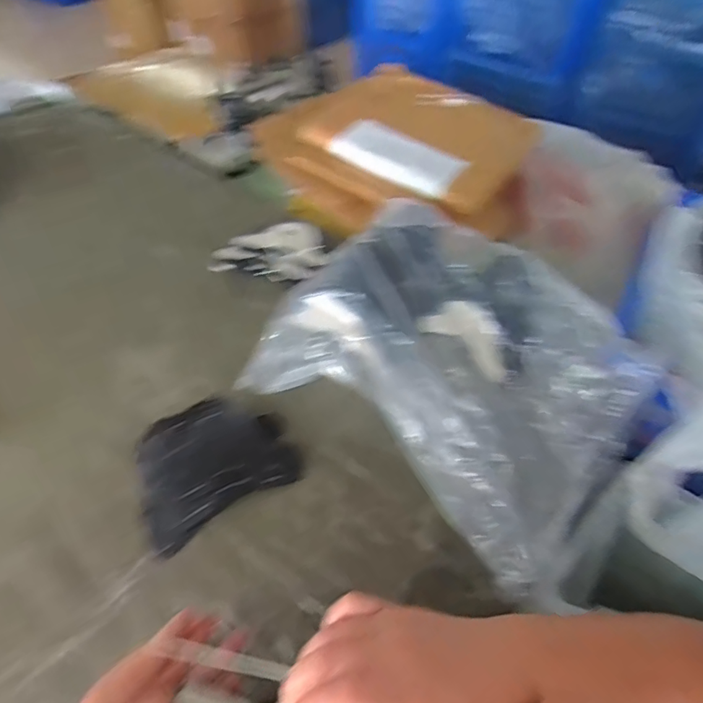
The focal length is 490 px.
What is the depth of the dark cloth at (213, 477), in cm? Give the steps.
Opposite edges: (148, 537), (297, 447)
Physical size ~ 18.6 cm
Size in pixels = sqrt((297 - 148)**2 + (537 - 447)**2) = 174 px
Depth = focal length * physical size / size in pixels = 490 * 18.6 / 174 = 52.4 cm
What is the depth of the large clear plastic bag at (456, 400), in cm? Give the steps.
Opposite edges: (249, 358), (567, 606)
Physical size ~ 45.1 cm
Size in pixels = sqrt((567 - 249)**2 + (606 - 358)**2) = 403 px
Depth = focal length * physical size / size in pixels = 490 * 45.1 / 403 = 54.8 cm
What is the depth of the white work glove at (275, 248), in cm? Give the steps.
Opposite edges: (212, 252), (326, 261)
Physical size ~ 17.1 cm
Size in pixels = sqrt((326 - 212)**2 + (261 - 252)**2) = 114 px
Depth = focal length * physical size / size in pixels = 490 * 17.1 / 114 = 73.5 cm
